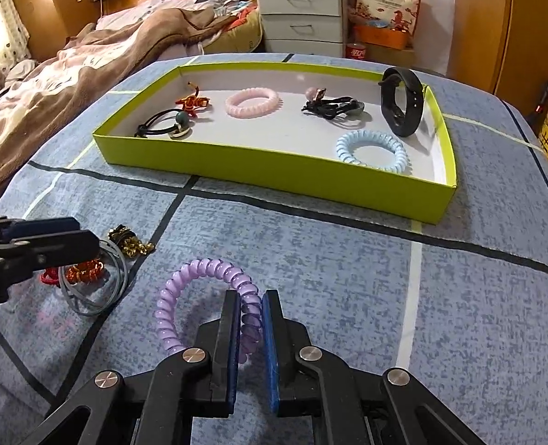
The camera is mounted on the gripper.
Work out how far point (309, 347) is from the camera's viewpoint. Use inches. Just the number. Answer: 3.2
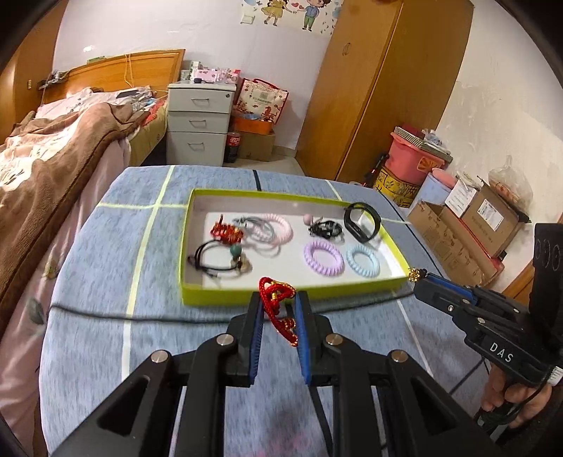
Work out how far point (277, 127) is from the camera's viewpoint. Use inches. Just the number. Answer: 64.3
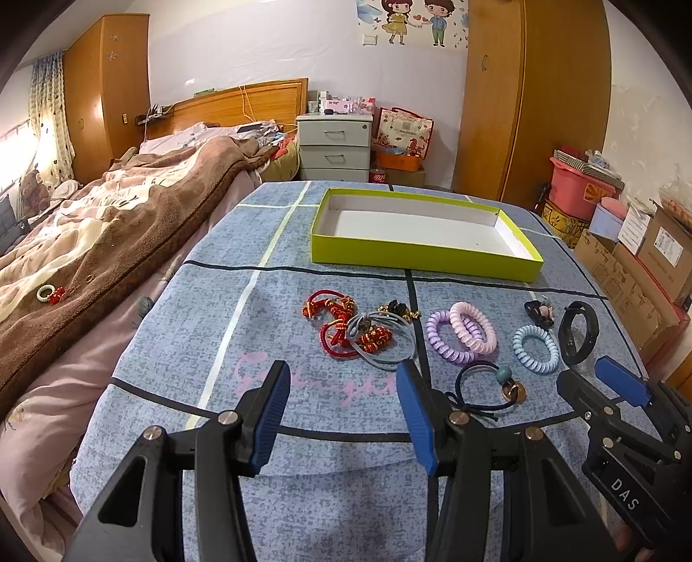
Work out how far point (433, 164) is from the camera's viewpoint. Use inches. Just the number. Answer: 65.3
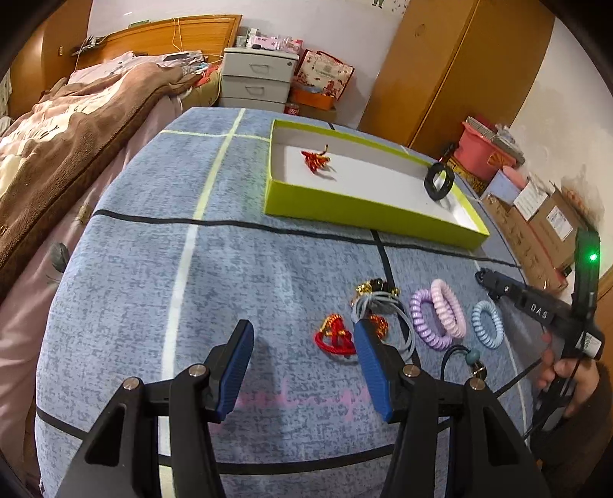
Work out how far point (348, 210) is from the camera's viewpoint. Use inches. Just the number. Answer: 7.6
